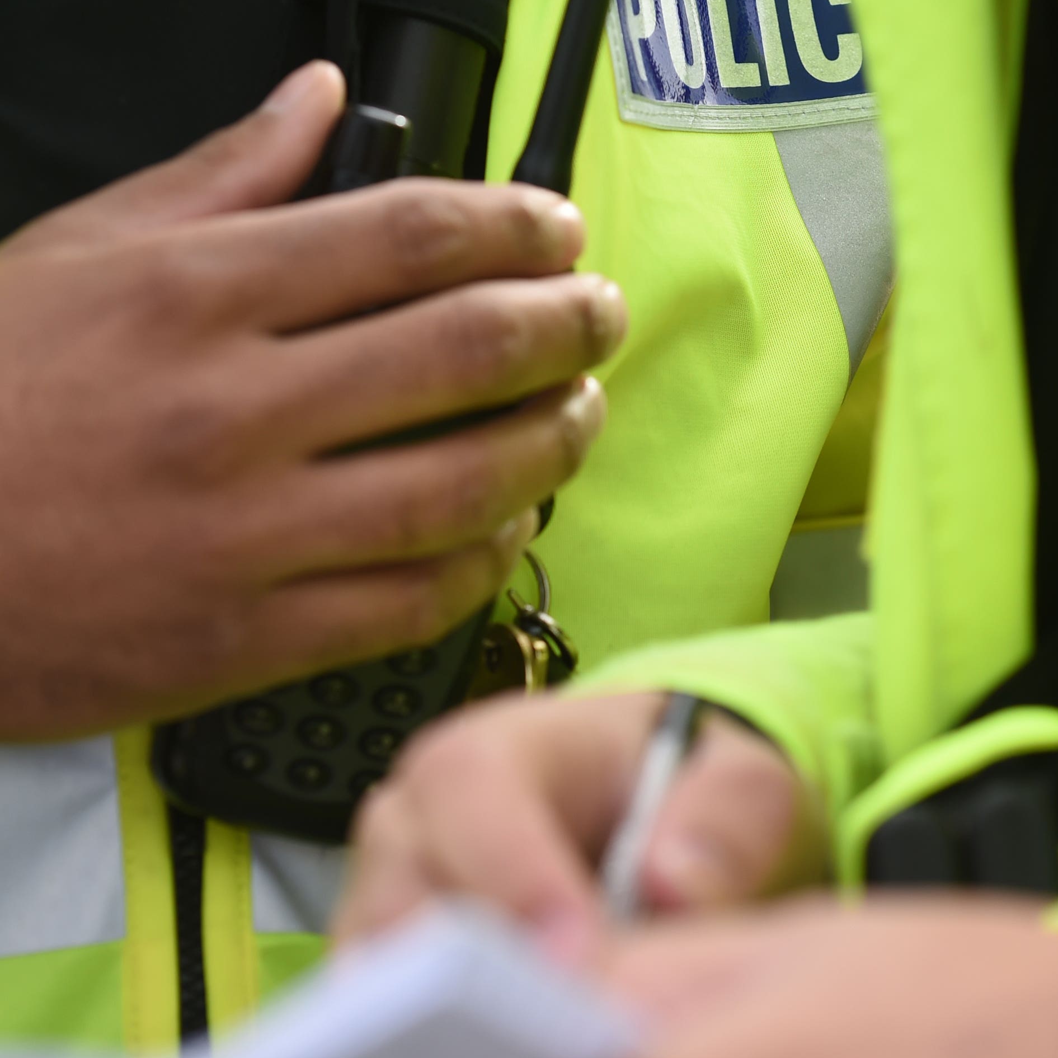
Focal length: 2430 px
<question>Say the depth of the pen @ [646, 806].</question>
<answer>0.443 m</answer>
